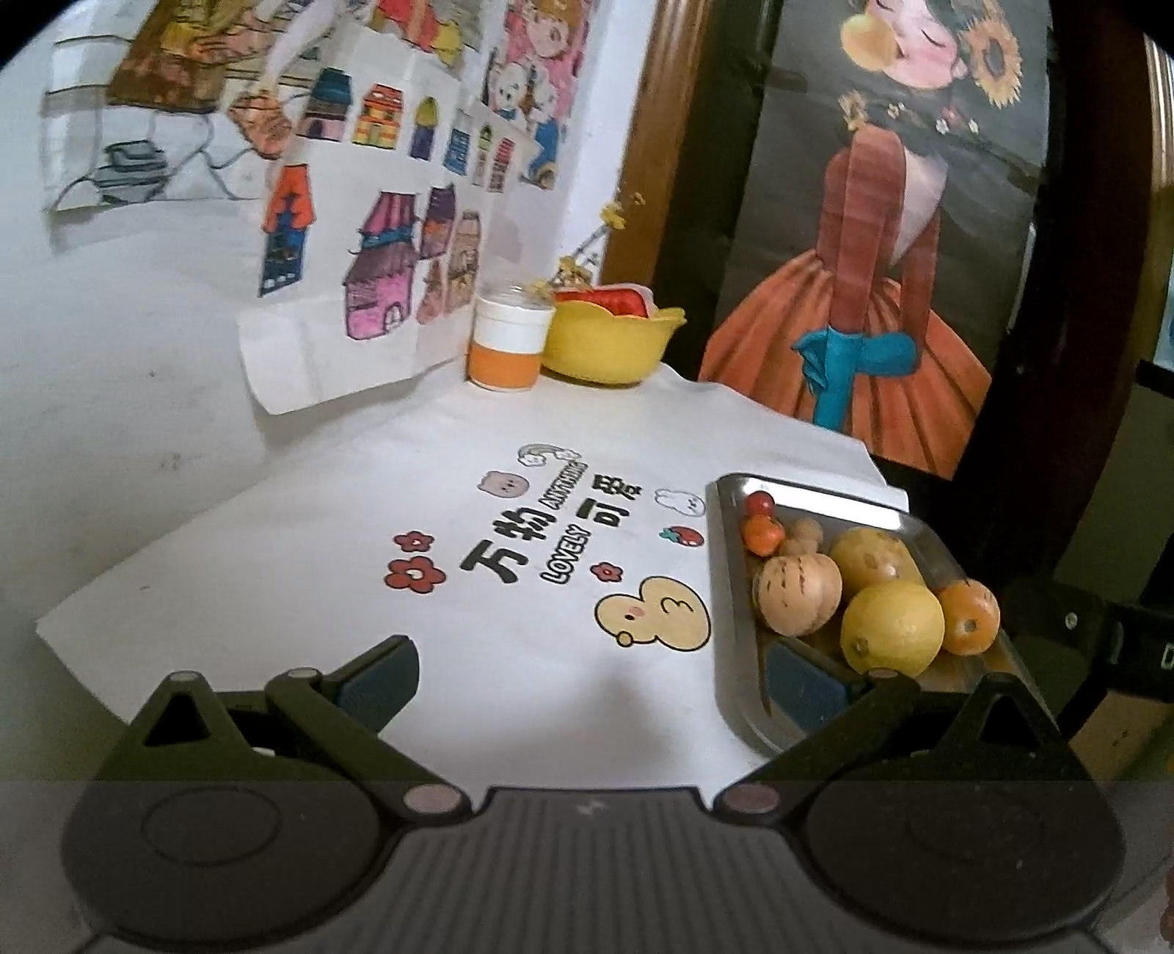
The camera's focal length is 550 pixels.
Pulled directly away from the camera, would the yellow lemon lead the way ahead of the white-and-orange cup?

no

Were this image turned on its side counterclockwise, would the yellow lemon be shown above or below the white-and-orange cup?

above

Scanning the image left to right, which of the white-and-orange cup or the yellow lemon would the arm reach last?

the yellow lemon

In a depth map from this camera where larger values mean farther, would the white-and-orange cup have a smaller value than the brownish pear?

no

